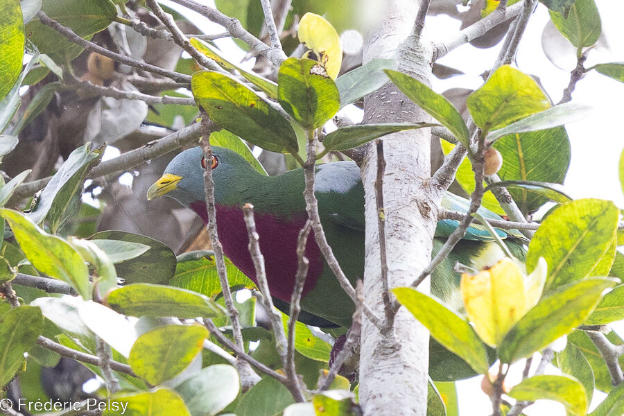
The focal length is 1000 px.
Measure the width of the yellow leaf near column 494, row 299 from the image.
Answer: About 3.2 cm.
Compute the real length of the bare branch near column 269, row 305.
Answer: About 10.8 cm.
How wide is the thin twig near column 215, row 234 from the gripper's point of view?
Answer: About 0.5 cm.
Distance of the thin twig near column 215, row 234 from the lens?
Answer: About 62.2 cm.
So how far away from us is the green leaf near column 161, row 302 in this picture?
Answer: About 52.9 cm.
Please tell me how long the green leaf near column 161, row 302 is.
Answer: About 6.2 cm.
